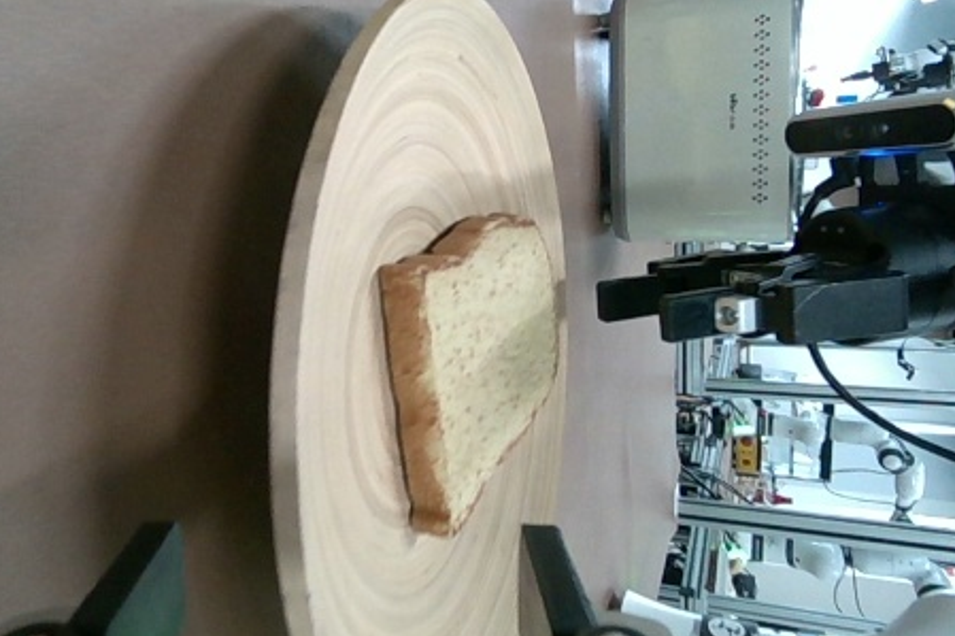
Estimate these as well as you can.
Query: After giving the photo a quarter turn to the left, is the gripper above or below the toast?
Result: below
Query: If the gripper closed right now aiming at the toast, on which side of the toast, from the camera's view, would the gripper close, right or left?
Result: left
